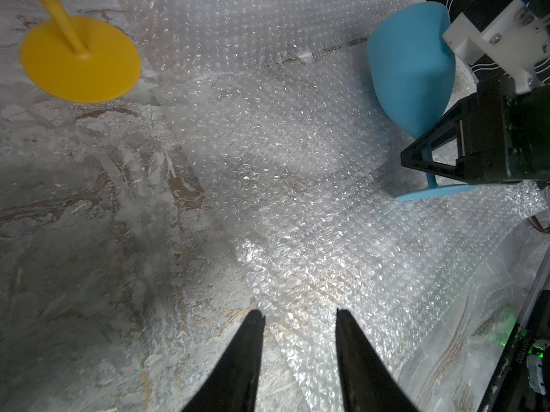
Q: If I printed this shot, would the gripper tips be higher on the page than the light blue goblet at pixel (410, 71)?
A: No.
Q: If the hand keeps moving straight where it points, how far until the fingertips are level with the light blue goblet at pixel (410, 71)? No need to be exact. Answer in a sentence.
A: Projected onto the approach axis, the distance from the fingertips to the light blue goblet at pixel (410, 71) comes to 0.19 m.
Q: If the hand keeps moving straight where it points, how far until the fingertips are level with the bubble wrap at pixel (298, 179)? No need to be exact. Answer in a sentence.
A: Projected onto the approach axis, the distance from the fingertips to the bubble wrap at pixel (298, 179) comes to 0.15 m.
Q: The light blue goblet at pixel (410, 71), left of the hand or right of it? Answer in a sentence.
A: The light blue goblet at pixel (410, 71) lies to the gripper's right.
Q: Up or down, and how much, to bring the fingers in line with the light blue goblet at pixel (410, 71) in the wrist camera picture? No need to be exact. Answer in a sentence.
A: From the hand camera's perspective, the light blue goblet at pixel (410, 71) is offset from the gripper centerline by 0.09 m up.
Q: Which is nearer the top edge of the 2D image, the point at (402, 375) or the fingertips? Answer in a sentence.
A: The fingertips are closer to the top edge than the point at (402, 375).
